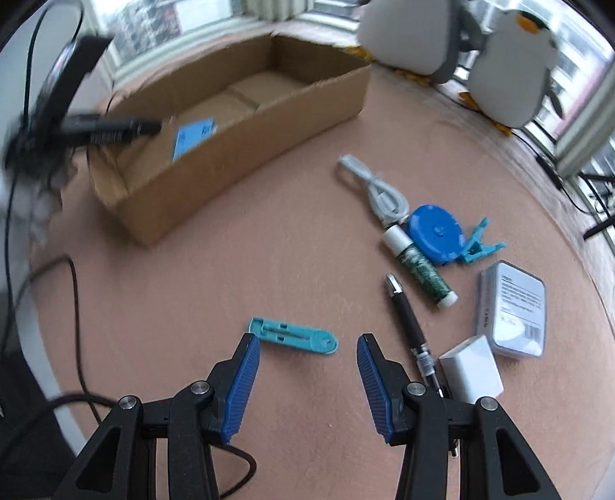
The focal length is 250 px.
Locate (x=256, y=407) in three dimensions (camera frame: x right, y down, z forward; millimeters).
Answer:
(-33, 99, 136)

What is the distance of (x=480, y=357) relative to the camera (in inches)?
5.01

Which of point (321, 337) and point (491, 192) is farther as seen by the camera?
point (491, 192)

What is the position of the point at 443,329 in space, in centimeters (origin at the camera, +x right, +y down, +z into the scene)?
(9.9, 5.5, 15.8)

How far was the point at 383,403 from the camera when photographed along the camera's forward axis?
0.222 ft

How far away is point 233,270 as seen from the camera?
174mm

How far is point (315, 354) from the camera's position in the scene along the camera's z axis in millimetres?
151

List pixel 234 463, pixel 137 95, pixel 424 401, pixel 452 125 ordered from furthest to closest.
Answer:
pixel 452 125
pixel 137 95
pixel 234 463
pixel 424 401

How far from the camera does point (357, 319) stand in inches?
6.33

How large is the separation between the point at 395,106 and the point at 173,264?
296 millimetres

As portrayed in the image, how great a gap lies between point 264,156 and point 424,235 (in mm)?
140

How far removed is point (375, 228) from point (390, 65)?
316 mm

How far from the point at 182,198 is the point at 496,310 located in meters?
0.238

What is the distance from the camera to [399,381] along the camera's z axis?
0.076m

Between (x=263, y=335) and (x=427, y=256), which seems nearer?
(x=263, y=335)

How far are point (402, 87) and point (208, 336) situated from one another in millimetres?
384

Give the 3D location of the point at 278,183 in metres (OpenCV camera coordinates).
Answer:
(-0.024, -0.055, 0.205)

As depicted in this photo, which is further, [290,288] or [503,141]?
[503,141]

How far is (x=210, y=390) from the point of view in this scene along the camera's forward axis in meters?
0.069

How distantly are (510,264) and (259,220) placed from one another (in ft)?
0.668

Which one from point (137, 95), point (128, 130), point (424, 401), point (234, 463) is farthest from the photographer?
point (137, 95)

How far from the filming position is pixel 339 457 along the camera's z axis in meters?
0.121

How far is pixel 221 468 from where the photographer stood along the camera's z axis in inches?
4.53
